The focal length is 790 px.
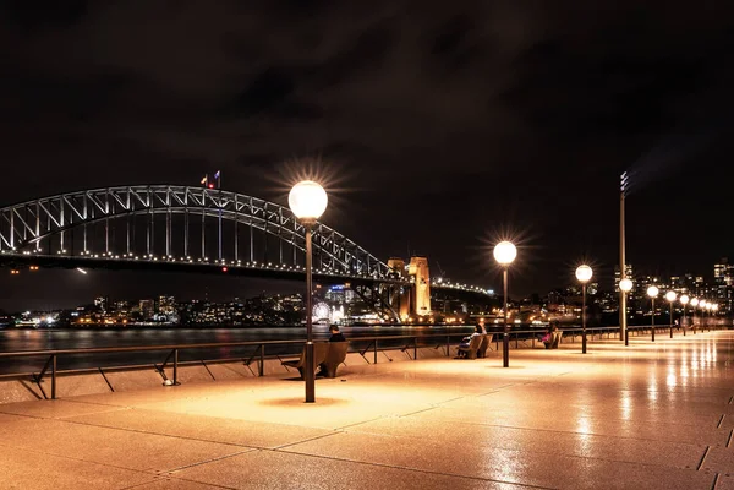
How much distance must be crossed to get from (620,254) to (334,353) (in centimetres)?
2265

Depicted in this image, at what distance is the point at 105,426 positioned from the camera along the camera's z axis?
26.8 feet

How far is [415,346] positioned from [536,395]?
8.23m

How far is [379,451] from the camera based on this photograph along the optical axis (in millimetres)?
6836

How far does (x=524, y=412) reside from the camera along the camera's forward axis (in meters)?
9.31

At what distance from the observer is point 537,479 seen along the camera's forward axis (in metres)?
5.81

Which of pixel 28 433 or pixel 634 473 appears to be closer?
pixel 634 473

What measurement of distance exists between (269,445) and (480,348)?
533 inches

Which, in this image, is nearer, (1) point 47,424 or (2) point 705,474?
(2) point 705,474

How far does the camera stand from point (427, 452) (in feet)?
22.3

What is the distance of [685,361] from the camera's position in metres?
19.0

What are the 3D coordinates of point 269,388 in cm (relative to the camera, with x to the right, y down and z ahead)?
(-149, 220, 1205)

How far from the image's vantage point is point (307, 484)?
5637mm

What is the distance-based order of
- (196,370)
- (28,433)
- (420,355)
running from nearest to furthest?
(28,433)
(196,370)
(420,355)

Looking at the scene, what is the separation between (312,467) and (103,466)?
167 centimetres

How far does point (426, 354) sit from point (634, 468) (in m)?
14.5

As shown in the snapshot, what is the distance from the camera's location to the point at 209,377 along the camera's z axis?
13.6 m

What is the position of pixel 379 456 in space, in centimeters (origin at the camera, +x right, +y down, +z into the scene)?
(11, 178, 663)

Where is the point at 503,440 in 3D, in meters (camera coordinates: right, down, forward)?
(1.28, 1.84, 7.39)

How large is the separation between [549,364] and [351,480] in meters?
12.8

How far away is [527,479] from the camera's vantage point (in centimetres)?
580

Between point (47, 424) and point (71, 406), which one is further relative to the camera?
point (71, 406)

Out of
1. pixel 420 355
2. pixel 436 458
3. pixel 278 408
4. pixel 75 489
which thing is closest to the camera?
pixel 75 489
